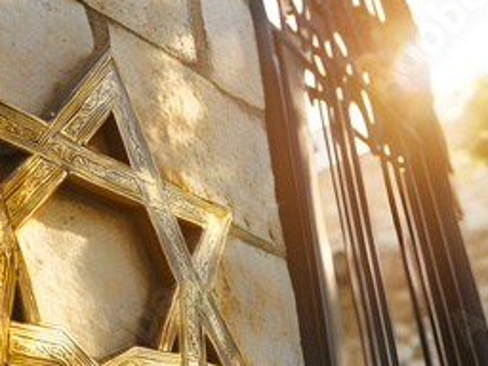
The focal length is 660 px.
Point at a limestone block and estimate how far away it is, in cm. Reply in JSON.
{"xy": [201, 136], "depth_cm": 87.4}
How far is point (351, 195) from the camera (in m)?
1.198
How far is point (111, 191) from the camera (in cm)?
68.0
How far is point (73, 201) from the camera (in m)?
0.677
